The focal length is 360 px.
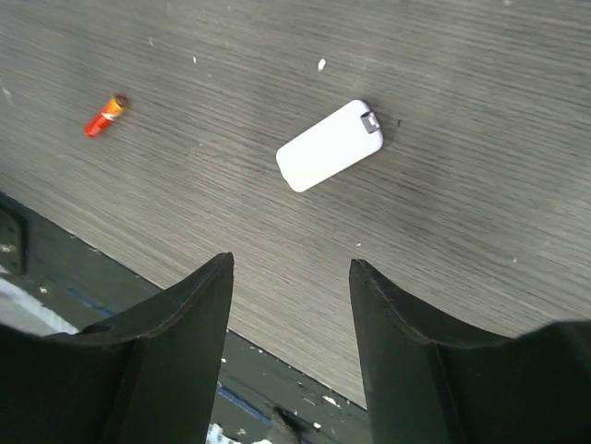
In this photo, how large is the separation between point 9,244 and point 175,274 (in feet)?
0.672

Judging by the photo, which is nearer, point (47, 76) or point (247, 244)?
point (247, 244)

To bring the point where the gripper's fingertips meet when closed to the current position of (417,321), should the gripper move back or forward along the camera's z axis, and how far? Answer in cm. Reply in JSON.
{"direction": "back", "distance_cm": 6.7}

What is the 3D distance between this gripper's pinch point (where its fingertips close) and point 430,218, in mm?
79

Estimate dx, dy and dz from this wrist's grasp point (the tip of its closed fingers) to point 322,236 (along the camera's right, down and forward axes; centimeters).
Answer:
(1.8, -1.0, 6.0)

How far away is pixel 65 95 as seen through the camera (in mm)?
266

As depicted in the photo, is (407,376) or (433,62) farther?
(433,62)

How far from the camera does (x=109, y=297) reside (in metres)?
0.316

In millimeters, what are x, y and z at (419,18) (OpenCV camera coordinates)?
(54, -89, 157)

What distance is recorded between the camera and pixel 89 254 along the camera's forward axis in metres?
0.311

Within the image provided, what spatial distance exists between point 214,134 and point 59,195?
0.581 feet

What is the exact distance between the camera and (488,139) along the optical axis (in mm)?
160

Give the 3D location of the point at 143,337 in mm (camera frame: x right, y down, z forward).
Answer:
(-29, 22, 67)

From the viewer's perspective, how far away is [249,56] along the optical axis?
0.196m

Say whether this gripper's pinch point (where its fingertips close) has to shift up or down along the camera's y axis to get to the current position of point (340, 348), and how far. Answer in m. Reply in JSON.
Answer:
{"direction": "down", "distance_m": 0.062}

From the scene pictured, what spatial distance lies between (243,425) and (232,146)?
0.722 ft

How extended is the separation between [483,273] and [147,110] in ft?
0.732

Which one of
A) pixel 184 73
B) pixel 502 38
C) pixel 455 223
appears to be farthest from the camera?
pixel 184 73

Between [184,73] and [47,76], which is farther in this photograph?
[47,76]

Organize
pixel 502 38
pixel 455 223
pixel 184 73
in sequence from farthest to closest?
pixel 184 73 → pixel 455 223 → pixel 502 38

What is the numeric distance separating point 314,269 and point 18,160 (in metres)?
0.287

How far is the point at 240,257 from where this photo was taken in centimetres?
24.1

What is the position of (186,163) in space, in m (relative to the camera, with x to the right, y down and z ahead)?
(-0.072, -0.038, 0.236)

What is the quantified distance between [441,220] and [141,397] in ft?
0.508

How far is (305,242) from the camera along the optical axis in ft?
0.710

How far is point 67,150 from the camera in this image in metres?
0.283

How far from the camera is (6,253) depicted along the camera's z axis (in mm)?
358
